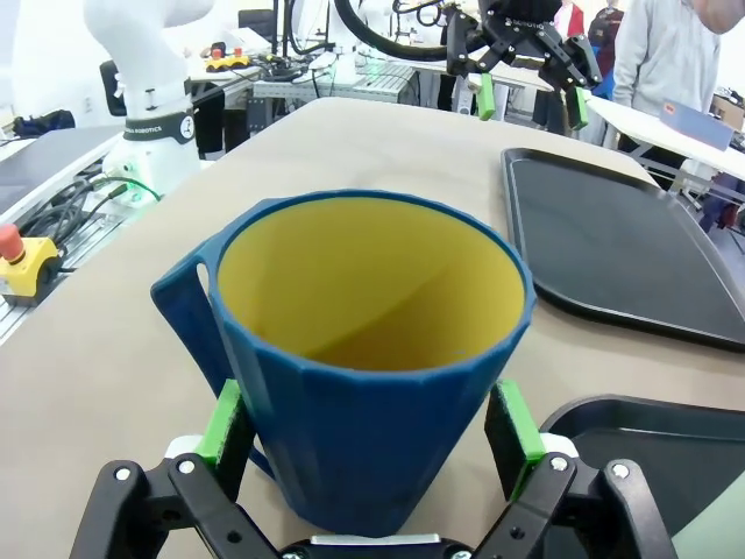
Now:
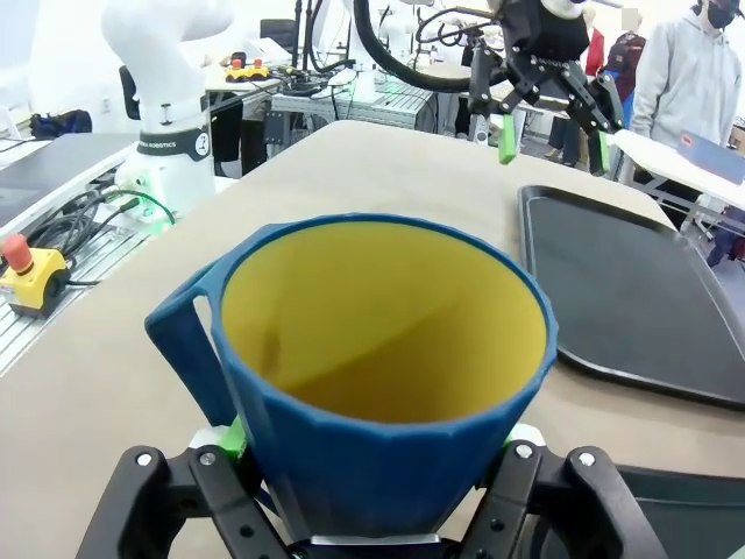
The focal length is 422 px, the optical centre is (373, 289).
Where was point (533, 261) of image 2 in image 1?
[519, 215]
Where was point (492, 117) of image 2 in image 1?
[470, 75]
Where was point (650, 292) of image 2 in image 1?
[637, 243]
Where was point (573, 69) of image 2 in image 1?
[547, 29]
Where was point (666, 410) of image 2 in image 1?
[661, 350]
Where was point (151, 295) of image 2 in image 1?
[145, 263]
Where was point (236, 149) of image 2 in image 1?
[220, 140]
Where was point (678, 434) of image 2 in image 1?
[675, 373]
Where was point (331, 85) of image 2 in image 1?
[311, 69]
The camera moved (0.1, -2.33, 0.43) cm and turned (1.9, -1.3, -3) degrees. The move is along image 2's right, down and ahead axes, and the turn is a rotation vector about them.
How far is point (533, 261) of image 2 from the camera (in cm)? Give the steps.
In image 1: (519, 215)
Lens distortion: too large to triangulate
Depth ≈ 36.9 cm
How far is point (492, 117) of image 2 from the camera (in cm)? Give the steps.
In image 1: (470, 75)
Lens distortion: too large to triangulate
Depth ≈ 32.4 cm
